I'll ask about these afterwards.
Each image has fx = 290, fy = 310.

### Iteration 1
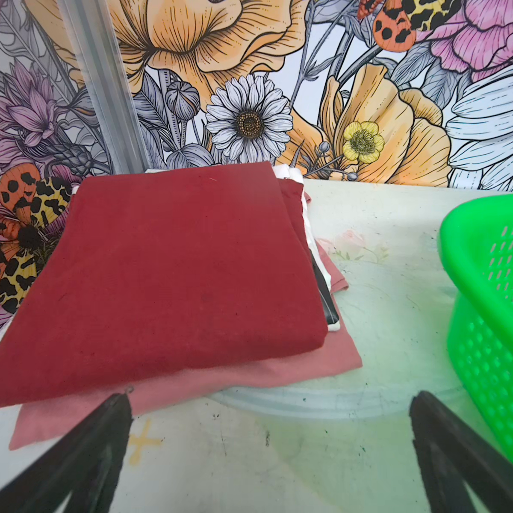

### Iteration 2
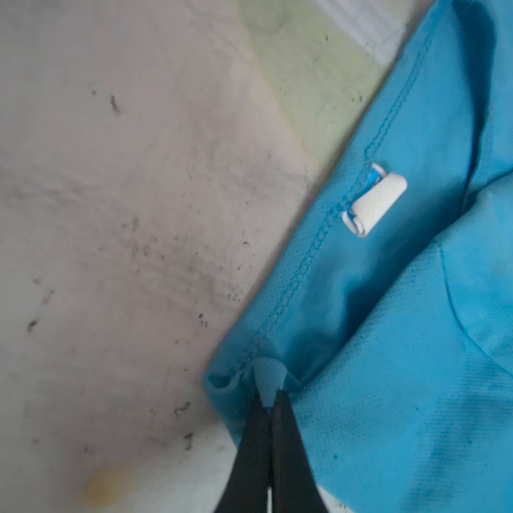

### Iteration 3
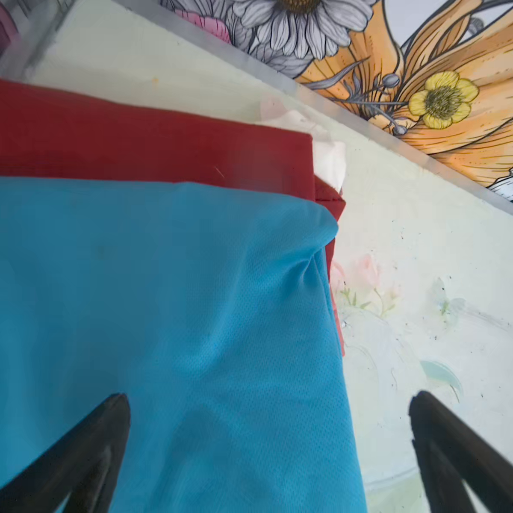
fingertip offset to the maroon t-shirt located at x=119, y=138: 0.085 m to the left; 0.066 m up; 0.115 m forward
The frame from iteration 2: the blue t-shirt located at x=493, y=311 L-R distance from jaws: 0.101 m to the right
